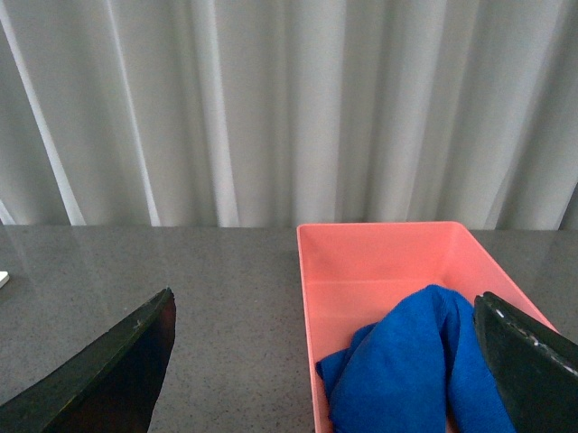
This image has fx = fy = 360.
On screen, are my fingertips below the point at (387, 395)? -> no
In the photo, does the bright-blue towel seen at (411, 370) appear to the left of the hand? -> no
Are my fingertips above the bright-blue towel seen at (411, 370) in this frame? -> yes
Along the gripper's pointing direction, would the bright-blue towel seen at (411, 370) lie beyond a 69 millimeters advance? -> yes
